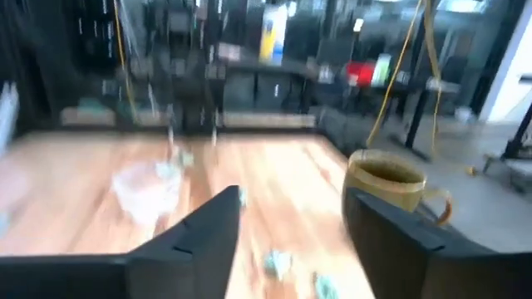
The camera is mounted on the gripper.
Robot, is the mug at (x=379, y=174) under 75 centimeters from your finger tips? yes
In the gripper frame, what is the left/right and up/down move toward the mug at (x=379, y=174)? 15.3 centimeters right and 12.1 centimeters down
